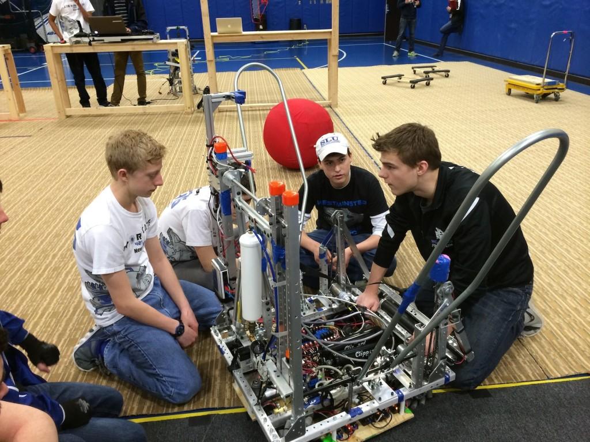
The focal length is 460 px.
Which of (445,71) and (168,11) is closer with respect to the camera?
(445,71)

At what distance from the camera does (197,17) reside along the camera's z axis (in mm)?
15320

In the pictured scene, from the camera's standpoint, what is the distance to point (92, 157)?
16.7ft

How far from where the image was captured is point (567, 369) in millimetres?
2090

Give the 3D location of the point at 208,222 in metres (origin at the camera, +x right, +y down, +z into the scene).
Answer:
(-0.44, 0.01, 2.33)

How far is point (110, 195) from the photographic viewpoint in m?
1.91

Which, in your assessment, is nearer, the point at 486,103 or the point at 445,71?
the point at 486,103

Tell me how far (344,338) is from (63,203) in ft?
9.73

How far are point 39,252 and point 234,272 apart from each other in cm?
188

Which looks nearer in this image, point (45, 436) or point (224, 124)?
point (45, 436)

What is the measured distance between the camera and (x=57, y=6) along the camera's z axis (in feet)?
21.3

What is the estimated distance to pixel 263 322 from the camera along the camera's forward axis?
1.78 metres

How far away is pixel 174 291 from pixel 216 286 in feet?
0.69

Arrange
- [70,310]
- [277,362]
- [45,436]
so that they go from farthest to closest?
[70,310]
[277,362]
[45,436]

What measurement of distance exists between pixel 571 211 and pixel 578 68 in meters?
6.06

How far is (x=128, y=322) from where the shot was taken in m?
2.01

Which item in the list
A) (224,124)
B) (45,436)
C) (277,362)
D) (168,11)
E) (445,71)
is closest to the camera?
(45,436)

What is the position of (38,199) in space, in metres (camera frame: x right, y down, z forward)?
(-2.27, -0.19, 4.03)

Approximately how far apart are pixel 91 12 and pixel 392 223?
6495 millimetres

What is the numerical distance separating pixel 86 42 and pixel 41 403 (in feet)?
19.2

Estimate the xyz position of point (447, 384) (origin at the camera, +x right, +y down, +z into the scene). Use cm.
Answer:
(67, 72, 201)

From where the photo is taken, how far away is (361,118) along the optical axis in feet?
20.2

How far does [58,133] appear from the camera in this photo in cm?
598
